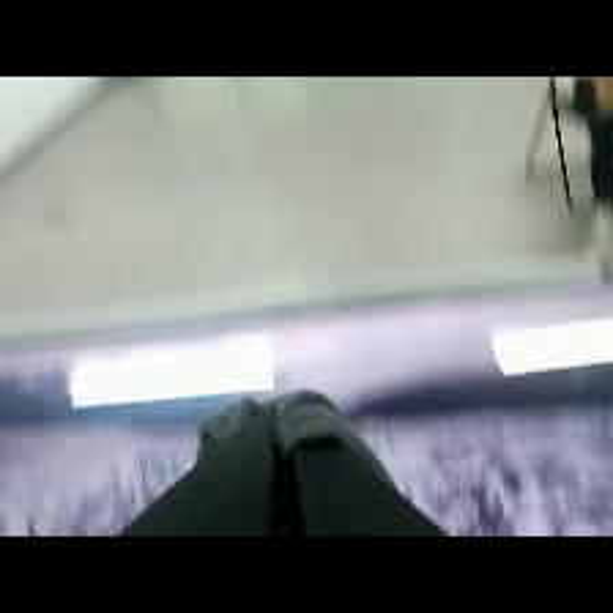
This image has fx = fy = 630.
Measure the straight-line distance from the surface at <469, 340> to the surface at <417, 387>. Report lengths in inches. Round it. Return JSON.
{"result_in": 6}

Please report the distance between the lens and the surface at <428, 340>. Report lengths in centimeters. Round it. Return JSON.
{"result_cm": 103}

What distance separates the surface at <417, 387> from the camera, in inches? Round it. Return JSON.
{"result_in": 37}

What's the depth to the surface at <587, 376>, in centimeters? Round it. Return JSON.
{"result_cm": 91}

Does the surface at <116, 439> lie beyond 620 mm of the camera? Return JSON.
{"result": true}

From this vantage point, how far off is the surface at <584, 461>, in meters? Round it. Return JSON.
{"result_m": 0.79}

